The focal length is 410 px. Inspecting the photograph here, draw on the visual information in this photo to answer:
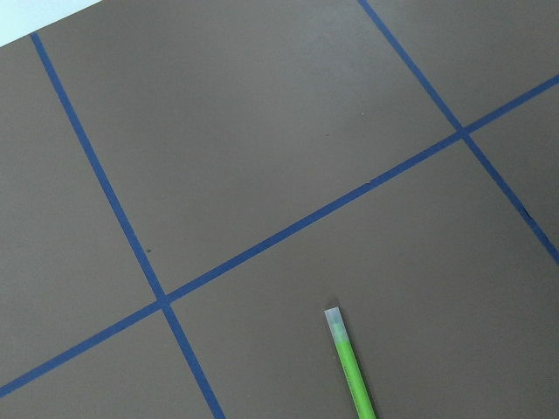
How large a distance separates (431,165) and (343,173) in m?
0.105

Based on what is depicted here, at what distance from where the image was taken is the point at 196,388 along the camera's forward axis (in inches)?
16.53

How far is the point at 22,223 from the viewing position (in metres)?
0.465

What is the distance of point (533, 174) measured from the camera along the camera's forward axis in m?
0.480

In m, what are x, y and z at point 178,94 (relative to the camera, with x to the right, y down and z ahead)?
(-0.126, -0.146, 0.507)

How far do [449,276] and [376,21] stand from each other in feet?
1.113

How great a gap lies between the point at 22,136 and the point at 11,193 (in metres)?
0.073

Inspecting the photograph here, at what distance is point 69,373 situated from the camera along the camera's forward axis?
0.423 meters

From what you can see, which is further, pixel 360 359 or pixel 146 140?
pixel 146 140

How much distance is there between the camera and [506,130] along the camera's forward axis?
0.494 metres

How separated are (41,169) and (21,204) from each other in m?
0.047

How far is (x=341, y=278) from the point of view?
44.8 cm

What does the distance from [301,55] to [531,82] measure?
0.960ft

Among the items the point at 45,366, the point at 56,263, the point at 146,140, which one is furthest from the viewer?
the point at 146,140

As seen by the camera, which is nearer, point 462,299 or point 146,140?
point 462,299

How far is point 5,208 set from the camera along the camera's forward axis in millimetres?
470

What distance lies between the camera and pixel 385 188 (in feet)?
1.558

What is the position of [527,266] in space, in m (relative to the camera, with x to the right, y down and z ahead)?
(0.277, 0.062, 0.451)

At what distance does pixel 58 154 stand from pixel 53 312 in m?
0.185

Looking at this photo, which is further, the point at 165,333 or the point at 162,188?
the point at 162,188

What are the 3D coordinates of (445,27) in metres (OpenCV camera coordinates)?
(0.217, -0.242, 0.532)

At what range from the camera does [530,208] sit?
1.538ft

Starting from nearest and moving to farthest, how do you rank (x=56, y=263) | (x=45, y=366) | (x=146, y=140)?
(x=45, y=366) → (x=56, y=263) → (x=146, y=140)
